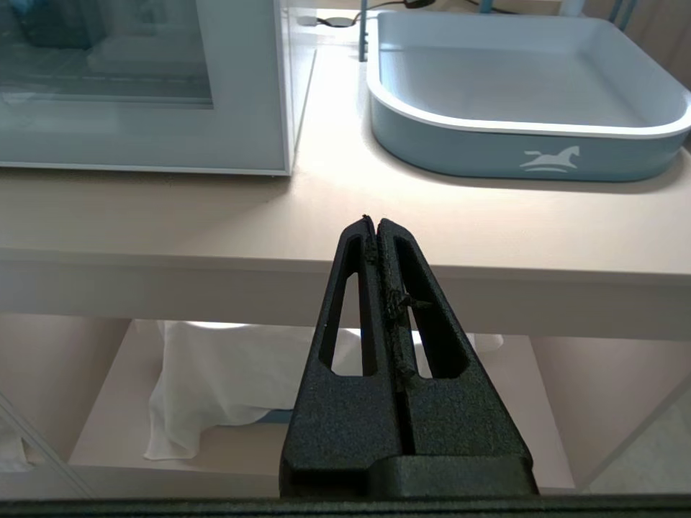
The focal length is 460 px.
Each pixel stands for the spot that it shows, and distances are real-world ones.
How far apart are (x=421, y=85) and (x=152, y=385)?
2.201 ft

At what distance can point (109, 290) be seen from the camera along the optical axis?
0.416 m

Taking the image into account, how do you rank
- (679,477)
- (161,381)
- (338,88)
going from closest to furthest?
1. (338,88)
2. (161,381)
3. (679,477)

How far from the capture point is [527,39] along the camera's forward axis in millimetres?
693

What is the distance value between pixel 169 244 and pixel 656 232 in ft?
1.399

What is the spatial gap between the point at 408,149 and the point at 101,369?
2.236ft

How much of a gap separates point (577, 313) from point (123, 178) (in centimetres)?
44.4

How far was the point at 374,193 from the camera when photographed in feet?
1.475

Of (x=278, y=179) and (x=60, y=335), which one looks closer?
(x=278, y=179)

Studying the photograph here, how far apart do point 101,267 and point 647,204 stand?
1.648ft

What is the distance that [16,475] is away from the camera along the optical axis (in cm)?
76.4

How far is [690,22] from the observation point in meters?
0.881

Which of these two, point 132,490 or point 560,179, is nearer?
point 560,179

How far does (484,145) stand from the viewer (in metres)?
0.448

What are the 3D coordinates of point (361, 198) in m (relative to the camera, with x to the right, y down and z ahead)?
(0.015, -0.057, 0.443)

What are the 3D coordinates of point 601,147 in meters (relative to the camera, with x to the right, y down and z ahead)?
(0.241, -0.105, 0.445)

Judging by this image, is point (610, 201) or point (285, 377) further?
point (285, 377)

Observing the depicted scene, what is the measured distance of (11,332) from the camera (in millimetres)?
598

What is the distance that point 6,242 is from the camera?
38.5 centimetres

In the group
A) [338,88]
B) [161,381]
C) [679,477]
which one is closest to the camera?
[338,88]

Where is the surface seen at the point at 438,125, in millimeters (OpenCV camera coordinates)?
(87, -126, 443)

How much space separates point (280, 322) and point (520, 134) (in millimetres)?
286

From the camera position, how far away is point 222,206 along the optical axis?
0.426m
